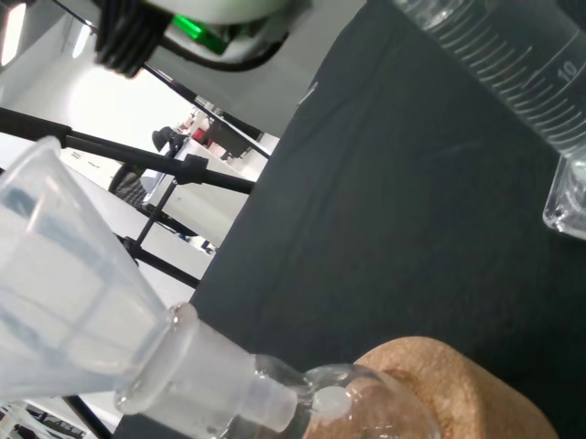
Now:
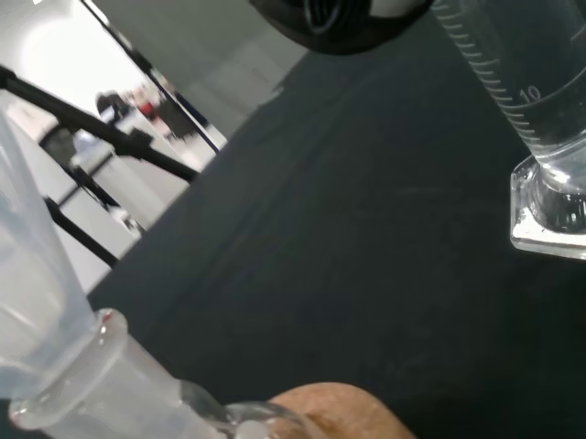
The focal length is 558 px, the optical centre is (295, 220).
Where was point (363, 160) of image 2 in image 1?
[405, 130]
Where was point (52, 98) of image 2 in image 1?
[110, 144]
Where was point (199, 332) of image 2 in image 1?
[282, 327]
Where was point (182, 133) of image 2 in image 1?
[238, 151]
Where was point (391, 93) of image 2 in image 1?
[420, 59]
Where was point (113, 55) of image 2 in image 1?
[159, 93]
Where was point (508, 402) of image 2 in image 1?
[577, 324]
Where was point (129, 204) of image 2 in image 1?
[203, 229]
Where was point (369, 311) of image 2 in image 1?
[433, 270]
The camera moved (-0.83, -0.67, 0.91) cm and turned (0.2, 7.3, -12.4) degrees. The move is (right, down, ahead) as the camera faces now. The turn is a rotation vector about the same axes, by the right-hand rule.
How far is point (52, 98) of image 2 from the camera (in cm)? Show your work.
Same point in image 1: (110, 144)
Lens distortion: small
Corrected for the turn = (110, 144) rotated by (-0.2, -7.3, 12.4) degrees = (50, 94)
Shift in y = 94 - 98 = -4 px, too small to triangulate
Depth: about 64.6 cm
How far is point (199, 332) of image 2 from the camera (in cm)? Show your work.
Same point in image 1: (282, 327)
Lens distortion: small
Corrected for the turn = (282, 327) rotated by (-0.2, -7.3, 12.4) degrees = (187, 317)
Shift in y = 317 - 332 = -15 px
Pixels from centre = 317 - 220 = 97 px
Depth = (focal length * move down - pixels from centre * move ahead) / shift = (558 * (-0.67) - 97 * 0.91) / (-15) = (-373.86 - 88.27) / (-15) = -462.13 / (-15) = 30.8 cm
